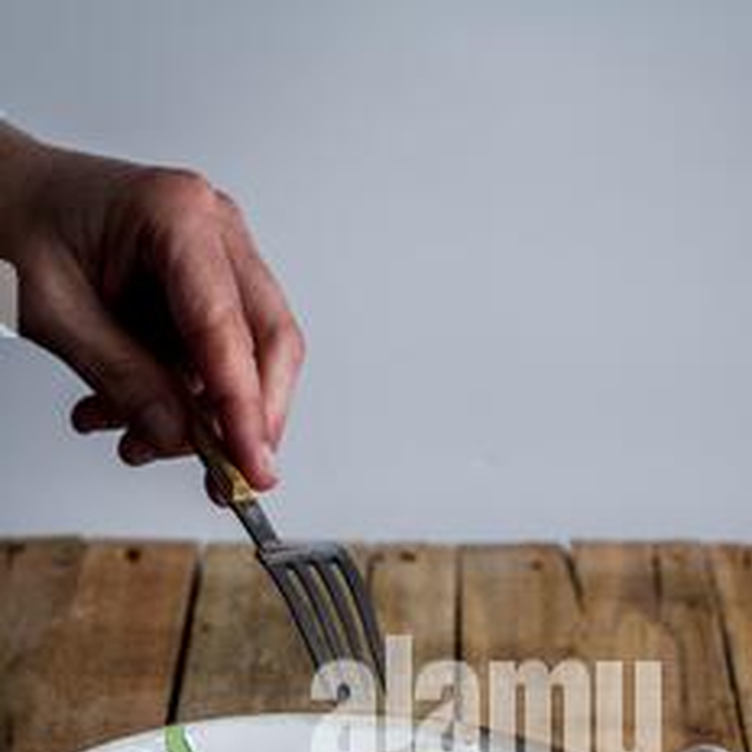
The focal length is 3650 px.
true width of the fork:
2 cm.
